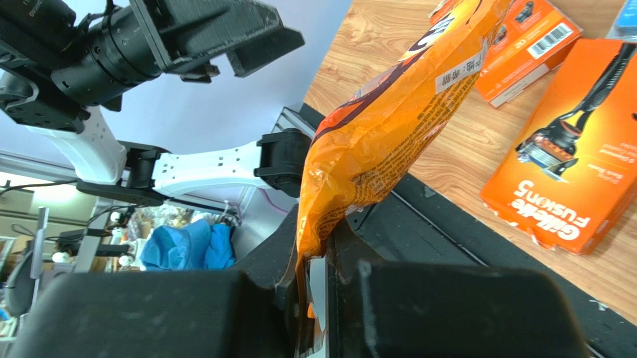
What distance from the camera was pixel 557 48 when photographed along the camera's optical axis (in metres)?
0.31

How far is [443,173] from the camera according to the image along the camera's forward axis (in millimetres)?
403

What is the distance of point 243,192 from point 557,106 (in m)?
0.68

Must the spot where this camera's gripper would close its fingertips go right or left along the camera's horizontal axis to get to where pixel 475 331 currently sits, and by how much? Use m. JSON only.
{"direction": "right", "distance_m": 0.016}

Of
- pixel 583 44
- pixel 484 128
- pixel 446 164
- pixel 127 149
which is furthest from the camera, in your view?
pixel 127 149

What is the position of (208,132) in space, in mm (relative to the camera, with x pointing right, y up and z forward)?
(-245, 106, 740)

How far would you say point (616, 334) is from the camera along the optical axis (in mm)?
255

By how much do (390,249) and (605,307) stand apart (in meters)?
0.22

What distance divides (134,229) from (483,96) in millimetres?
1199

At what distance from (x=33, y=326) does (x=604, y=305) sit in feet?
1.20

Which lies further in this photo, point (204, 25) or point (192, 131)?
point (192, 131)

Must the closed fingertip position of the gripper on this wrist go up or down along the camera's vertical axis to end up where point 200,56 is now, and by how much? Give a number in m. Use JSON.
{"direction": "up", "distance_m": 0.102}

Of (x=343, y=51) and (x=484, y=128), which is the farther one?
(x=343, y=51)

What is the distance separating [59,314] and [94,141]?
0.45 m

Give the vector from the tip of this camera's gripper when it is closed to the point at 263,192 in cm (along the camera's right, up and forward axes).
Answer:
(-12.0, -1.6, 60.3)

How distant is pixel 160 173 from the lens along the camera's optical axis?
0.51 meters

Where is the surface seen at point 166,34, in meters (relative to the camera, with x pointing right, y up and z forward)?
(-0.101, 0.098, 0.217)

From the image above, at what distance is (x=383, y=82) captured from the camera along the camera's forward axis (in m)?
0.11

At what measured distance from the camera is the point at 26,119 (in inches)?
12.01

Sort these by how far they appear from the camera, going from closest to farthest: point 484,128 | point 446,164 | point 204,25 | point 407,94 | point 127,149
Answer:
point 407,94 < point 204,25 < point 484,128 < point 446,164 < point 127,149

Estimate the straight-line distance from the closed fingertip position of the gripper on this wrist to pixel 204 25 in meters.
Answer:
0.16

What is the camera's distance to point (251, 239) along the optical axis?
29.27 inches

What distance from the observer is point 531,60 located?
1.073 feet

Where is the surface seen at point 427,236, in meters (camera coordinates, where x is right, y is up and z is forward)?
(0.139, -0.073, 0.395)

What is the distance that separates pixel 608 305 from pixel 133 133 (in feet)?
2.54

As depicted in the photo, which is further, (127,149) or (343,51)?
(343,51)

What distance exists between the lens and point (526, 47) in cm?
33.4
